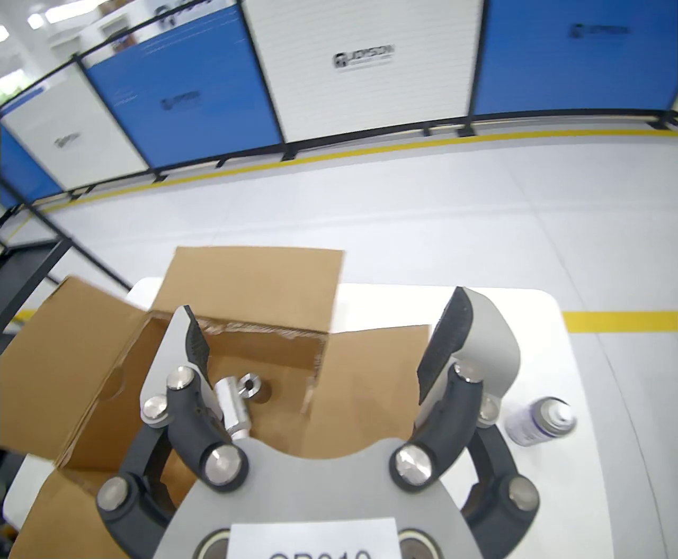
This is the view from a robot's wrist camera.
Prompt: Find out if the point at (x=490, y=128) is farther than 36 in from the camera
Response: yes

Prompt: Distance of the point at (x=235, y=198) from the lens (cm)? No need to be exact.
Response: 209

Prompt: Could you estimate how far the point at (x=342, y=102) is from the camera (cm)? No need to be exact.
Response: 202

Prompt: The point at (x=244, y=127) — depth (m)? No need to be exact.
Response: 2.25

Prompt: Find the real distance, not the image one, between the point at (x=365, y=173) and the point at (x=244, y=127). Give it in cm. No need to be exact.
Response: 120

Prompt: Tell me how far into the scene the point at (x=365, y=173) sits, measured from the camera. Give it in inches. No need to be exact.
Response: 77

